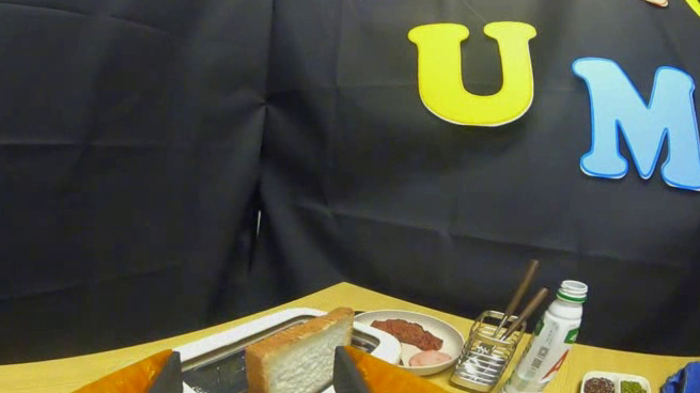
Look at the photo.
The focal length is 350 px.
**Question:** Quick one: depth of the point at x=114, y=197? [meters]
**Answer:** About 0.689 meters.

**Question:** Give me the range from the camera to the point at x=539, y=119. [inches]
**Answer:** About 27.7 inches.

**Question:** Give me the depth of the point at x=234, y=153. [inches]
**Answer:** About 40.0 inches.

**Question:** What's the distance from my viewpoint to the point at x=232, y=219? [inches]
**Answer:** About 40.6 inches.

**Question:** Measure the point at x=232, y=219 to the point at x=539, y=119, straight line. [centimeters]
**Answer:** About 91.4 centimeters.

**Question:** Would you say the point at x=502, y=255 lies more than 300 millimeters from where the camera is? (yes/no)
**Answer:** Yes.

